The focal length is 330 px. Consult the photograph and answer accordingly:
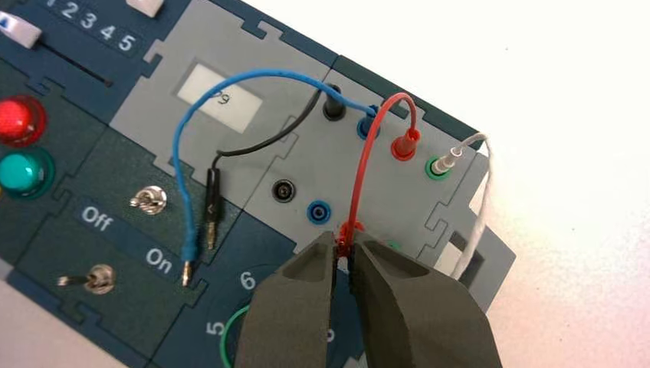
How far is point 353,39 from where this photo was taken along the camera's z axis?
0.288 metres

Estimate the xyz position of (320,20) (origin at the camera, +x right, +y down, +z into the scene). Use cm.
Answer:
(-0.2, -14.5, 29.1)

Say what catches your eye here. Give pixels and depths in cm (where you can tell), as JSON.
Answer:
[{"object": "black socket", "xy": [286, 189], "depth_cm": 18.8}, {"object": "box", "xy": [231, 123], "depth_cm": 19.6}, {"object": "blue socket", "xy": [318, 211], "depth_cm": 18.8}, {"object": "red wire", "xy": [367, 157]}]

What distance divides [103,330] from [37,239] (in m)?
0.068

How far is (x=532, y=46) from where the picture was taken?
28.2 cm

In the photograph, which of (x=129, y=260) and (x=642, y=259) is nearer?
(x=129, y=260)

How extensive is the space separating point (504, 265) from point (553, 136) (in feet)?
0.510

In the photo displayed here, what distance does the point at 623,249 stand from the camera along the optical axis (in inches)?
10.30

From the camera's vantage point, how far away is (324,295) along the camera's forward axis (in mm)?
79

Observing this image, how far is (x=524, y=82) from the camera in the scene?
27.9 centimetres

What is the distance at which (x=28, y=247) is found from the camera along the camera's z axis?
7.56 inches

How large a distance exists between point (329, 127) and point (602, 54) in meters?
0.265

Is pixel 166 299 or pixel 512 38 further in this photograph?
pixel 512 38

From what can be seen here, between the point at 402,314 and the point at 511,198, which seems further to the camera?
the point at 511,198

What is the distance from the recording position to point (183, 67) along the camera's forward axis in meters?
0.200

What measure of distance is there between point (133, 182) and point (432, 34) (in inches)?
10.41

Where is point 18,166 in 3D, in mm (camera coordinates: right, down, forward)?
(-178, -9, 189)

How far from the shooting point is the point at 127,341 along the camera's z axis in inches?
7.26
